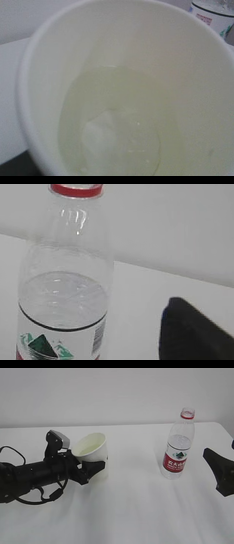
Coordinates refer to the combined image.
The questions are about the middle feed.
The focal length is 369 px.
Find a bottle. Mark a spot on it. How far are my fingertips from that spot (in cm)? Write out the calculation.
Where the fingertips would meet: at (63, 311), depth ~ 12.1 cm
Bottle: at (60, 322), depth ~ 23.0 cm
Forward = object depth - fingertip depth = 23.0 - 12.1 = 10.9 cm
Right of the fingertips ~ -0.3 cm
Down from the fingertips ~ 3.0 cm
Distance = sqrt(forward**2 + right**2 + down**2) = sqrt(10.9**2 + (-0.3)**2 + 3.0**2) = 11.3 cm
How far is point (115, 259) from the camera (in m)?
0.556
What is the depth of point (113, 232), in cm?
53.6
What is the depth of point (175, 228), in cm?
50.7
